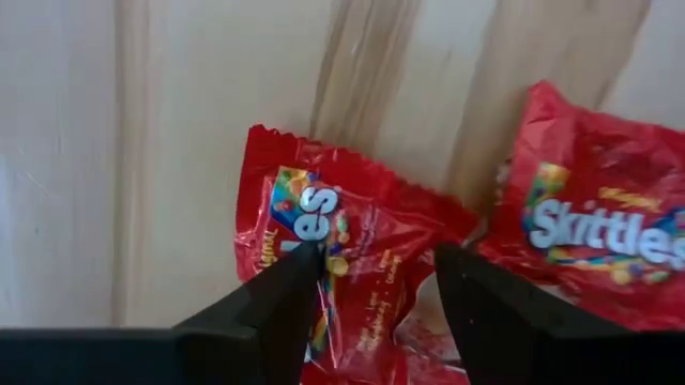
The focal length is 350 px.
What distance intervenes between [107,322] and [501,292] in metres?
0.13

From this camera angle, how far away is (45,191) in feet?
0.34

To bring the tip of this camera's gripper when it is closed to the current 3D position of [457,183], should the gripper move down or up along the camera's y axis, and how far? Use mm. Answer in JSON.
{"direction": "up", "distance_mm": 23}

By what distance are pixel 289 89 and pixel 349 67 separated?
0.059 ft

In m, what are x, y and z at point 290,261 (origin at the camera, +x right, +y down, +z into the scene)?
(-0.014, 0.017, 0.089)

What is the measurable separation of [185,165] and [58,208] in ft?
0.14

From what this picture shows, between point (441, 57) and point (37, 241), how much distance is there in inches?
5.35

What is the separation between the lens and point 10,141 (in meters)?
0.10

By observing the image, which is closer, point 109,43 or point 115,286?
point 109,43

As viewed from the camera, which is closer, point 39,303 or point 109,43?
point 109,43

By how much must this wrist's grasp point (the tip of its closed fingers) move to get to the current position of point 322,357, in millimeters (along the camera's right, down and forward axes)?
(-17, 33, 0)

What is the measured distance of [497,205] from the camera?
0.10 m

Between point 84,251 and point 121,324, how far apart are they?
1.15 inches

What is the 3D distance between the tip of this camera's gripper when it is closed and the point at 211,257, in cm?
5.4

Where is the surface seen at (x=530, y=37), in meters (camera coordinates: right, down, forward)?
(0.052, -0.044, 0.096)

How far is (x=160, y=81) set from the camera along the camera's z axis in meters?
0.10

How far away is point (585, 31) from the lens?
9.6 cm

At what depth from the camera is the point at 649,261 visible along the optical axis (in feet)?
0.35

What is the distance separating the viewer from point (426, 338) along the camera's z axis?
0.11 meters

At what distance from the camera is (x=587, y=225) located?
0.10 m

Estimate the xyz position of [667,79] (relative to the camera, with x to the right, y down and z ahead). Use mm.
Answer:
(95, -34, 102)

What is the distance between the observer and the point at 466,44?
0.316 ft

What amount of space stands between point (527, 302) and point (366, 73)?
7.0 centimetres

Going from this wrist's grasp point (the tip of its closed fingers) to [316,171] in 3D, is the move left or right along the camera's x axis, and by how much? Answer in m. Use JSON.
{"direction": "left", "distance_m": 0.018}
